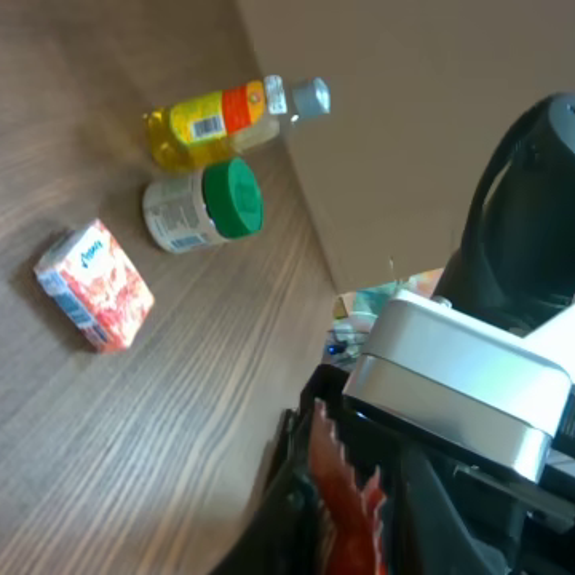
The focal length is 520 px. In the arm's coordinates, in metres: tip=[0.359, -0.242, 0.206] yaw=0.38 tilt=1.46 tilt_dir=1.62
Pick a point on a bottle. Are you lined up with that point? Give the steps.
Bottle: at (202, 130)
Where the gripper would land if it went straight down: left of the picture
Offset right in the picture ≈ 0.088 m
Offset up in the picture ≈ 0.372 m
Picture right, in the arm's axes = (cos(yaw), sin(yaw)) = (cos(0.38), sin(0.38)) = (0.929, 0.371)
Picture up, in the arm's axes = (-sin(yaw), cos(yaw)) = (-0.371, 0.929)
Move = offset right × picture right + offset up × picture up = 0.088 × (0.929, 0.371) + 0.372 × (-0.371, 0.929) = (-0.056, 0.378) m
Target = tip + move = (0.359, -0.242) + (-0.056, 0.378) = (0.303, 0.136) m
Distance to move = √((-0.056)² + 0.378²) = 0.382 m
Lined up (within 0.02 m)? 0.382 ≥ 0.02, so no
